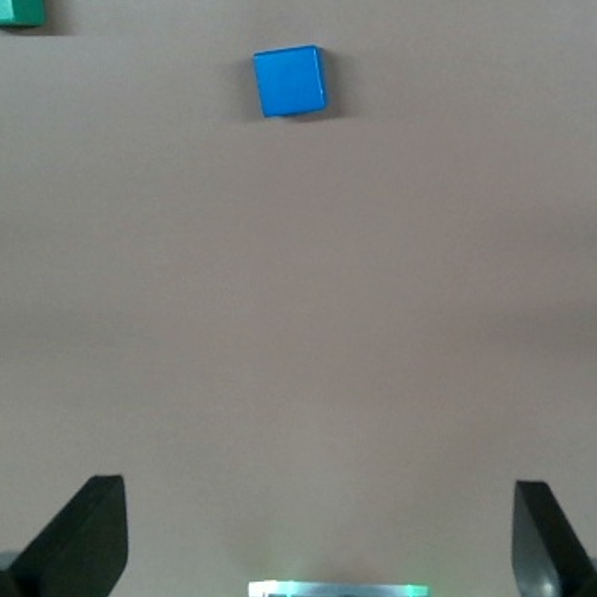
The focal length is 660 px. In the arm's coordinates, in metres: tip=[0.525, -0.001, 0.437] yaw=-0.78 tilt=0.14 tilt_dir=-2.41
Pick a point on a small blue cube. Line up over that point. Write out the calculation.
Small blue cube: at (289, 72)
Spot straight below the gripper: (358, 195)
Error right in the picture ≈ -0.052 m
Error up in the picture ≈ 0.106 m
Picture right, in the arm's axes = (cos(yaw), sin(yaw)) = (cos(-0.78), sin(-0.78)) = (0.711, -0.703)
Picture up, in the arm's axes = (-sin(yaw), cos(yaw)) = (0.703, 0.711)
Move = error right × picture right + error up × picture up = -0.052 × (0.711, -0.703) + 0.106 × (0.703, 0.711) = (0.038, 0.112) m
Target = tip + move = (0.525, -0.001) + (0.038, 0.112) = (0.563, 0.111) m
Length of the move = √(0.038² + 0.112²) = 0.118 m
Lined up to begin with (within 0.02 m)? 0.118 ≥ 0.02, so no
